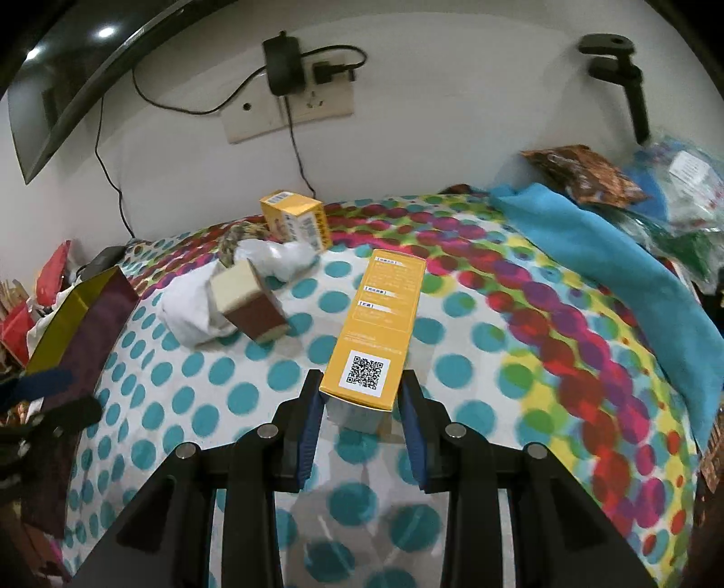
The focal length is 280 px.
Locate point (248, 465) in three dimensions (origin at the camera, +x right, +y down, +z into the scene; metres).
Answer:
(-0.030, 0.042, 0.060)

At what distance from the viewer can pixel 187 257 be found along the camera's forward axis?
1.098 ft

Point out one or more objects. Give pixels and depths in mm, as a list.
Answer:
- dotted cloth [254, 389]: 173 mm
- long yellow box [378, 325]: 122 mm

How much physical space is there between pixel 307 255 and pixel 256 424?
0.147 meters

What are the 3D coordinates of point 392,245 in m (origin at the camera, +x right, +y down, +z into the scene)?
(0.029, -0.059, 0.261)

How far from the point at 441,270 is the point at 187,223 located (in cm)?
41.7

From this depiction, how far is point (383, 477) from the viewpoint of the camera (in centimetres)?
12.2

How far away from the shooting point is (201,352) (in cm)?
20.3

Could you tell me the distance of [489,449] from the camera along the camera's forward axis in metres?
0.066

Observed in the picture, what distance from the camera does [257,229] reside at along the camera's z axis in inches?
9.71

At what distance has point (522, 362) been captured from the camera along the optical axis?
153mm

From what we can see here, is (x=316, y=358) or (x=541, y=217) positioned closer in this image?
(x=316, y=358)

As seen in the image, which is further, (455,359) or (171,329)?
(171,329)

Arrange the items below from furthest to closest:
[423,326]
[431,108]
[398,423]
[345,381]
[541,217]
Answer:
1. [431,108]
2. [541,217]
3. [423,326]
4. [398,423]
5. [345,381]

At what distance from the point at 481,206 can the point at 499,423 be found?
10.27 inches

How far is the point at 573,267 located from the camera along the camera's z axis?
7.76 inches

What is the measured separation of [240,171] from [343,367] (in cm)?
35.0

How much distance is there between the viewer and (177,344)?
21.3cm
